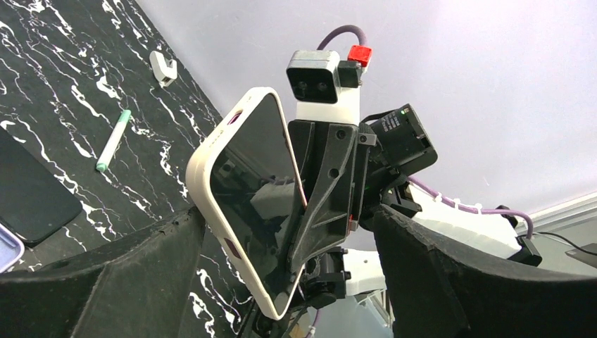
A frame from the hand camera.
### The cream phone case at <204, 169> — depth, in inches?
It's 4.6 in away.

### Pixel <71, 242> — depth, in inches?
It's 13.0 in away.

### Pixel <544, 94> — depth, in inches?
It's 22.9 in away.

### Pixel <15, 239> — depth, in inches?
It's 11.3 in away.

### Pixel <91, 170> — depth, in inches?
It's 15.3 in away.

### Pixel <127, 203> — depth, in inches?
It's 16.1 in away.

